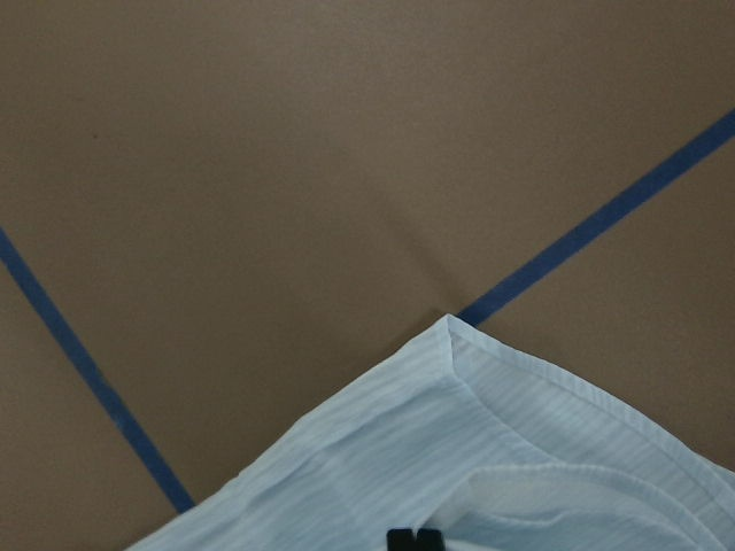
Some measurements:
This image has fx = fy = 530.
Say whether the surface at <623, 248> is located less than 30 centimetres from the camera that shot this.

Yes.

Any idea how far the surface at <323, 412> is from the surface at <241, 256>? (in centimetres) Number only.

8

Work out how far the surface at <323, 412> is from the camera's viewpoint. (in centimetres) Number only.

25

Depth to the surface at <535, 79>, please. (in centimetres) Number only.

25

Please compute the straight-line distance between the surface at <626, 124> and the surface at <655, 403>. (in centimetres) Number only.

13

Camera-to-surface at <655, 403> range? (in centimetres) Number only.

24

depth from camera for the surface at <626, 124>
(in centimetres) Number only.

24

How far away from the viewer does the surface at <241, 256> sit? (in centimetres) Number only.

26

